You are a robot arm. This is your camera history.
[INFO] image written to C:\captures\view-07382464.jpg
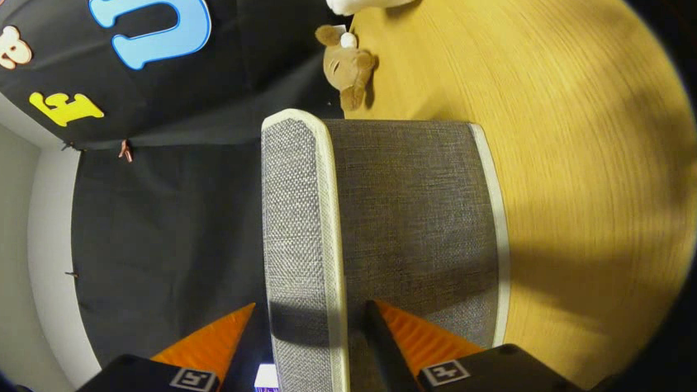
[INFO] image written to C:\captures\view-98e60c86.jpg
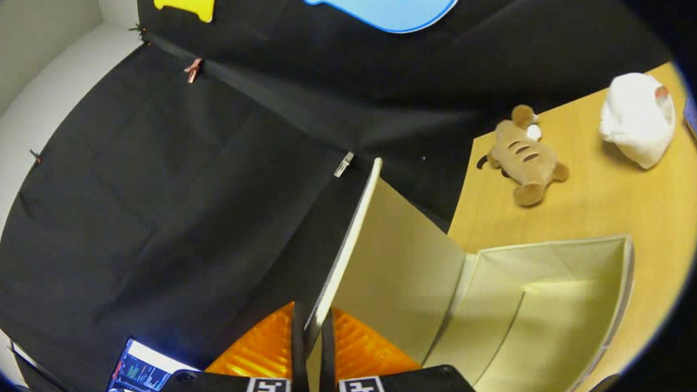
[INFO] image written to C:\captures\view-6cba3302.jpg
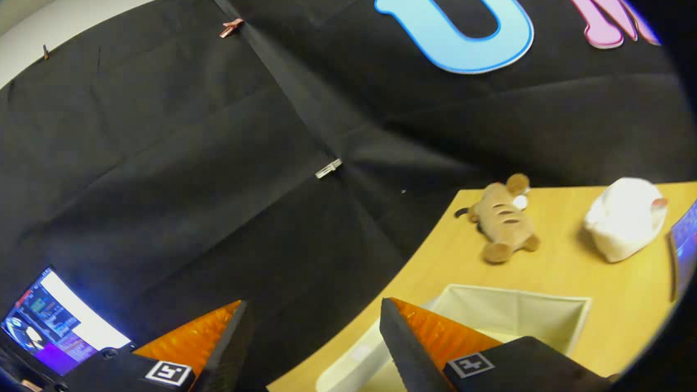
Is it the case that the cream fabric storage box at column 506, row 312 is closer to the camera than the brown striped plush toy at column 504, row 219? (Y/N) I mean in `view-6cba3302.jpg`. Y.
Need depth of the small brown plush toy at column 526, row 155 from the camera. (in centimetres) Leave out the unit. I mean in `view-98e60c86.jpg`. 43.7
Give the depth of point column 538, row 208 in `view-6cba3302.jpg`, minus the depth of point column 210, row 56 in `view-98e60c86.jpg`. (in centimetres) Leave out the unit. -28.3
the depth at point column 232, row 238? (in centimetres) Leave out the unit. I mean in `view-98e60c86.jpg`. 79.3
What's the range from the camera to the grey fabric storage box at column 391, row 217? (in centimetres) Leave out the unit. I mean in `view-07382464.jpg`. 16.8
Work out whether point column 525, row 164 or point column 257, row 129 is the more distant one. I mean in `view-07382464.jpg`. point column 257, row 129
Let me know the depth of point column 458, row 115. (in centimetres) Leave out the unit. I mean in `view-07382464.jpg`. 25.4
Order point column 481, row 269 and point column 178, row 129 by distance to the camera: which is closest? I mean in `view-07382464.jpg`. point column 481, row 269
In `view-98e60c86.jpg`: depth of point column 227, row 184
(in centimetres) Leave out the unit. 82.6
